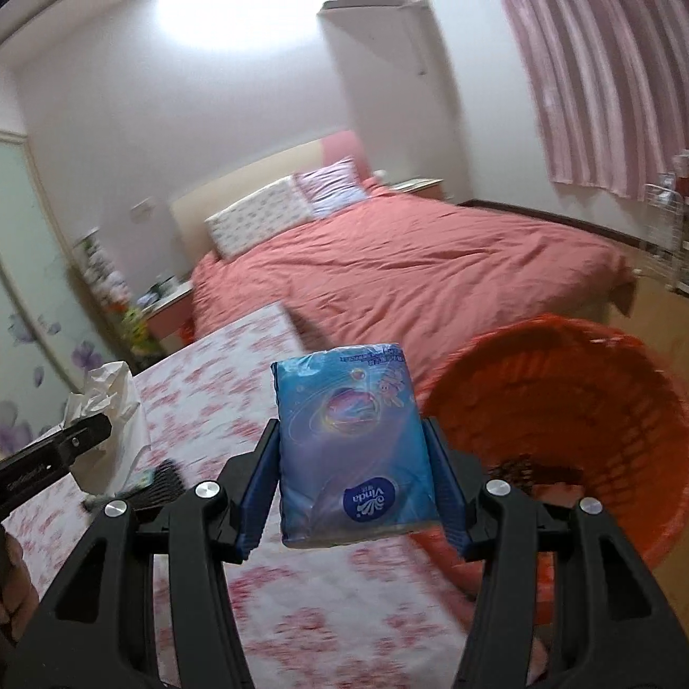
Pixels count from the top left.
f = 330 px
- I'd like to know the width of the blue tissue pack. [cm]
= 4.7
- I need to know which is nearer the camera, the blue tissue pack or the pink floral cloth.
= blue tissue pack
